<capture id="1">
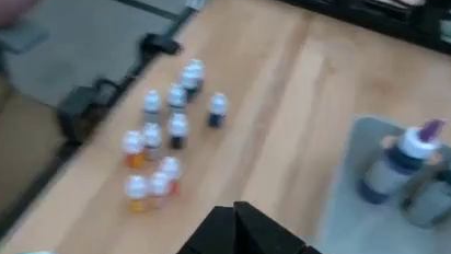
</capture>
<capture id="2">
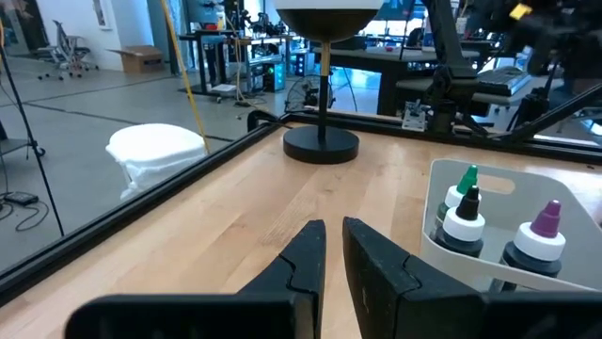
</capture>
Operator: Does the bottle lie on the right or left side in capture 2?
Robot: right
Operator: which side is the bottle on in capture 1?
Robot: right
